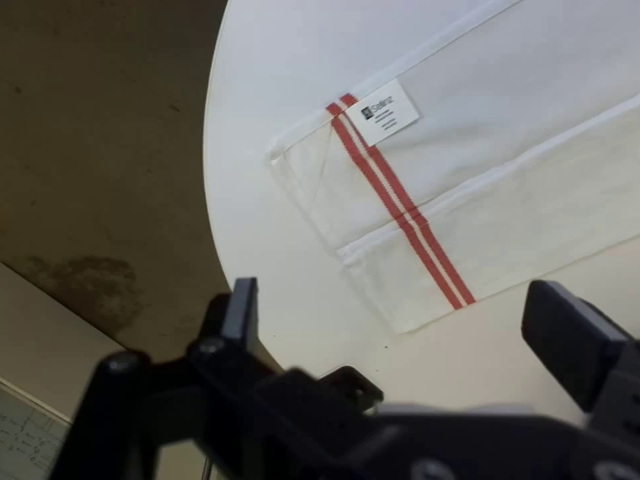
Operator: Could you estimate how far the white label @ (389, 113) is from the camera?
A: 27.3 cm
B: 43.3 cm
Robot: B
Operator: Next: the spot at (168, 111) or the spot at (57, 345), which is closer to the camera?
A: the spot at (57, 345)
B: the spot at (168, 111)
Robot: B
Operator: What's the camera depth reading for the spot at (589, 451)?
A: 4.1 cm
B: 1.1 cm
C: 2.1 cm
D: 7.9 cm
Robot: D
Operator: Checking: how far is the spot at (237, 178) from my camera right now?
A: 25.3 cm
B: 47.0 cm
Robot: B
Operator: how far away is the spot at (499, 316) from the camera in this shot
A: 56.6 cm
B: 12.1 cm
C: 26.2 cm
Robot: A
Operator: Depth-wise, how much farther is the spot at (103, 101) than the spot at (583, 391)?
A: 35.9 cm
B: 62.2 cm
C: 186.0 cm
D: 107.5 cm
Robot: D
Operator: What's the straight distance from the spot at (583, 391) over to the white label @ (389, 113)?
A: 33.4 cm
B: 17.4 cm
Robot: A
